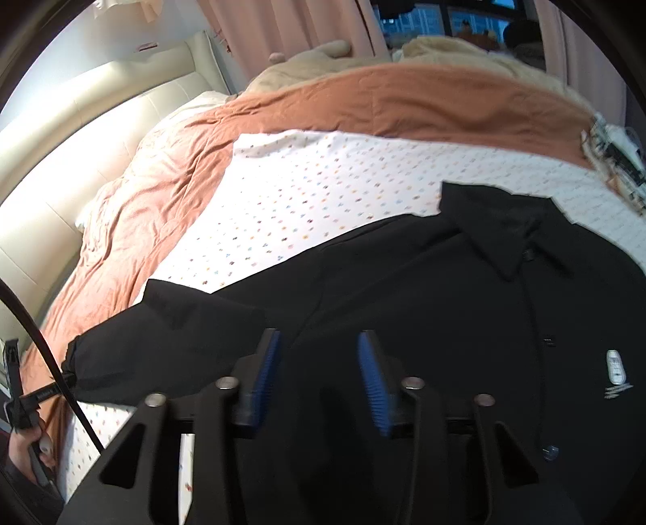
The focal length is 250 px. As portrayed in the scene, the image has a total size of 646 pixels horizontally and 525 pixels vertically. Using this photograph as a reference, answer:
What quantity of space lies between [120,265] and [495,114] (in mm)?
891

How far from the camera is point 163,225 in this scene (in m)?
0.484

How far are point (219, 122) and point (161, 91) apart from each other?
29.54 inches

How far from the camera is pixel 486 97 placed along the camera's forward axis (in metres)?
0.327

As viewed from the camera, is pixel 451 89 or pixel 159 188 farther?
pixel 159 188

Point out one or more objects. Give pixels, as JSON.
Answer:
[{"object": "white dotted sheet", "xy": [315, 194]}, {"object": "cream padded headboard", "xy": [81, 133]}, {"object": "black long-sleeved shirt", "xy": [464, 306]}]

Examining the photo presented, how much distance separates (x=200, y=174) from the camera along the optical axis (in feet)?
1.632

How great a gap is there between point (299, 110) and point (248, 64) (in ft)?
3.007

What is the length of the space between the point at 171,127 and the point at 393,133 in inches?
37.73

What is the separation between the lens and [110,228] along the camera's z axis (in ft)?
1.581

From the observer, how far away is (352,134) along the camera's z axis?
1.403 ft

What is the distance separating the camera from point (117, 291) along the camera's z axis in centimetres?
40.6

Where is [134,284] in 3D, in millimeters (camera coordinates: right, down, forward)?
(-373, 23, 408)

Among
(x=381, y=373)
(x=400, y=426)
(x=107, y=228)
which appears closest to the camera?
(x=400, y=426)

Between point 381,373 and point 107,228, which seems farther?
point 107,228

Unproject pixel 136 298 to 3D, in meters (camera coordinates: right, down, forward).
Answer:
(-0.339, 0.047, 0.375)

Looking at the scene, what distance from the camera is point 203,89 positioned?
101.5 cm

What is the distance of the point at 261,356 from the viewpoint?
99mm
